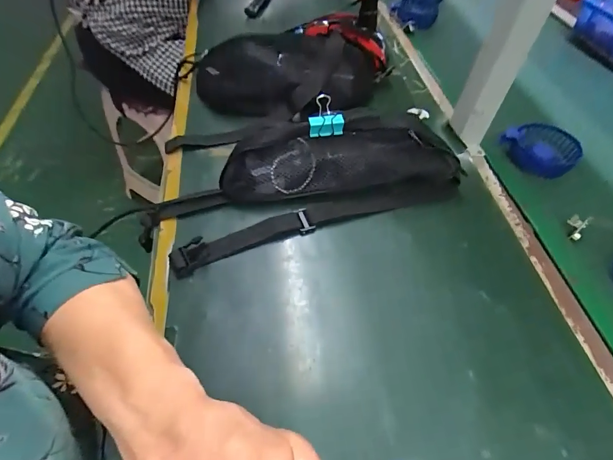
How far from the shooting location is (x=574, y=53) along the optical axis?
0.798 metres

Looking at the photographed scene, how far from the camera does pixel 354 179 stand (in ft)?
1.451

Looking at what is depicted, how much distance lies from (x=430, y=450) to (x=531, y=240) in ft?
0.885

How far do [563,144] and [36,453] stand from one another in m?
0.642

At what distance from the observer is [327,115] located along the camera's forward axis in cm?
41.1

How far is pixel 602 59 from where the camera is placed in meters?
0.756

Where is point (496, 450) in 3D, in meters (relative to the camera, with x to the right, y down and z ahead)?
(0.155, 0.179, 0.292)

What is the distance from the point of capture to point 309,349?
0.343 m

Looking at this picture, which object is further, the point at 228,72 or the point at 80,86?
the point at 80,86

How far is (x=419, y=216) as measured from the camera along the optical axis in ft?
1.428

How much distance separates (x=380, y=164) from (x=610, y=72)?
700 millimetres

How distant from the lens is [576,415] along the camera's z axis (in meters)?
0.302

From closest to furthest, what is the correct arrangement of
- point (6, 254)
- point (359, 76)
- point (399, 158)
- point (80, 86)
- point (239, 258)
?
point (6, 254) < point (239, 258) < point (399, 158) < point (359, 76) < point (80, 86)

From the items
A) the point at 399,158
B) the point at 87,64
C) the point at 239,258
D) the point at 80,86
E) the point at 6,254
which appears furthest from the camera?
the point at 80,86

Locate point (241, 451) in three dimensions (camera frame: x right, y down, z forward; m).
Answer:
(-0.034, 0.118, 0.195)

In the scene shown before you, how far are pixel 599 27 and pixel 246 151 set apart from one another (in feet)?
2.643

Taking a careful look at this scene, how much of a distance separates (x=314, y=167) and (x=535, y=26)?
28.5 cm

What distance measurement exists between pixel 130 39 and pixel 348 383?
0.878 m

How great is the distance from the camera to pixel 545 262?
0.401 m

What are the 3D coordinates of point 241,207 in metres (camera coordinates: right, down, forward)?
(-0.077, -0.027, 0.433)

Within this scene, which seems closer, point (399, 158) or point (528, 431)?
point (528, 431)

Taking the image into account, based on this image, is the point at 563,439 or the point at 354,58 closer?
the point at 563,439

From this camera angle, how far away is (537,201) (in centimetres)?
51.9
